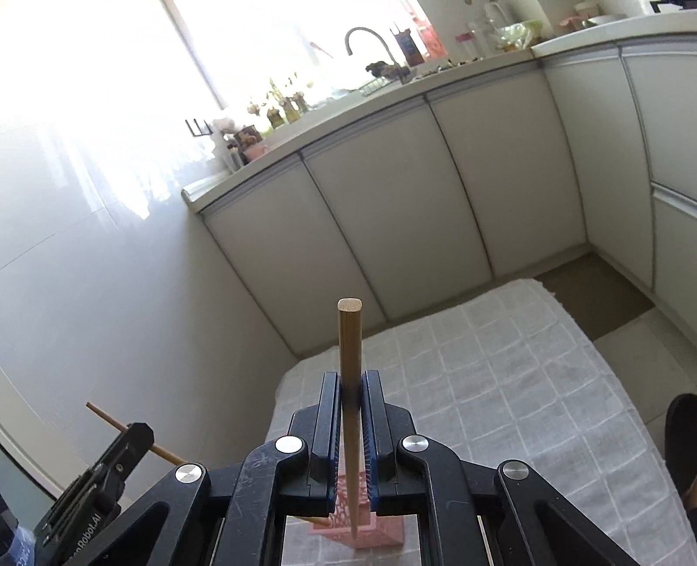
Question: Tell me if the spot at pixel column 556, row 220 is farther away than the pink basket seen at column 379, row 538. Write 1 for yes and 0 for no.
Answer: 1

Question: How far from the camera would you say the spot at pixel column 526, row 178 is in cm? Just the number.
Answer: 83.5

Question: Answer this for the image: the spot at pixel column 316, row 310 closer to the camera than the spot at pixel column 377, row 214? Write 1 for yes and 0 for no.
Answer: 0

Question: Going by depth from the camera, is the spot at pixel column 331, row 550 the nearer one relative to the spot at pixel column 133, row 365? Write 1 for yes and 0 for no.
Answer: 1

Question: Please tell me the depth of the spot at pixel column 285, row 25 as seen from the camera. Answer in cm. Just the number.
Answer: 111.8

